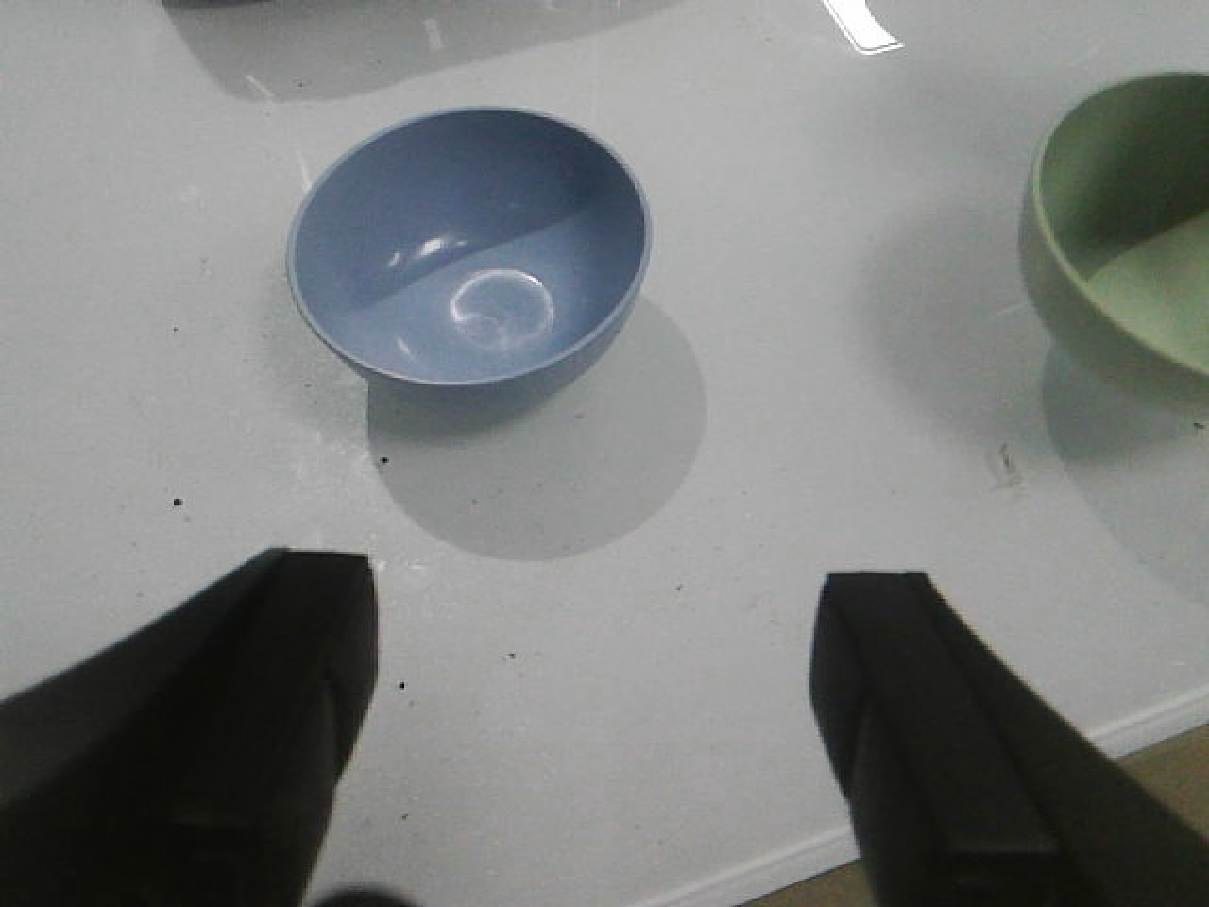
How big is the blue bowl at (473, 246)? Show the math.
True size ≈ 13.4 cm
Opposite edges: (288, 254), (648, 254)
Size in pixels = 648 − 288 = 360 px
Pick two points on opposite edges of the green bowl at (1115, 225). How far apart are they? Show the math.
True size ≈ 10.6 cm
Opposite edges: (1114, 85), (1114, 384)
Size in pixels = 384 − 85 = 299 px
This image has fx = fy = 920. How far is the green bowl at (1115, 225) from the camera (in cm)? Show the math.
Depth = focal length × true size ÷ size in pixels = 920 × 10.6 ÷ 299 = 32.6 cm
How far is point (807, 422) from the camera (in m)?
0.36
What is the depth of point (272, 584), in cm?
10.3
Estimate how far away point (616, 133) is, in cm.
45.2
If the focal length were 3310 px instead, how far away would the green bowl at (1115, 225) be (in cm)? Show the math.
Depth = focal length × true size ÷ size in pixels = 3310 × 10.6 ÷ 299 = 117.3 cm
